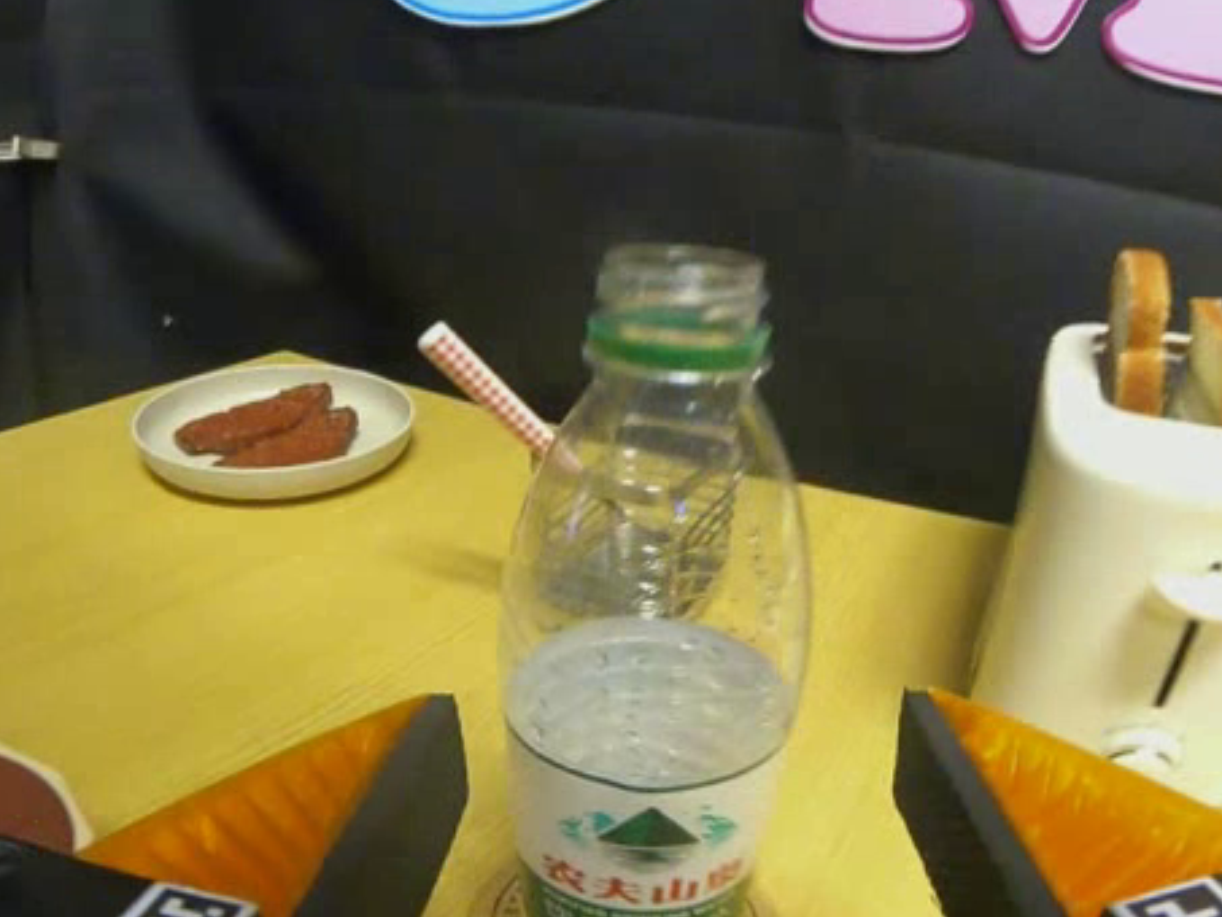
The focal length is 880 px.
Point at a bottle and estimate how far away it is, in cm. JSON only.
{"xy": [662, 570], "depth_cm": 14.2}
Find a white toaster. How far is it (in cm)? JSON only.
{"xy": [1190, 543], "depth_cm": 22.5}
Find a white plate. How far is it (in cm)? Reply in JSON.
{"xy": [303, 476], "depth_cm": 50.3}
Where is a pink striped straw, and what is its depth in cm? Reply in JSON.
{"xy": [459, 362], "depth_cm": 33.9}
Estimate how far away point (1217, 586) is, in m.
0.219
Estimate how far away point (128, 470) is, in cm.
52.0
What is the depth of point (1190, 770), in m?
0.244
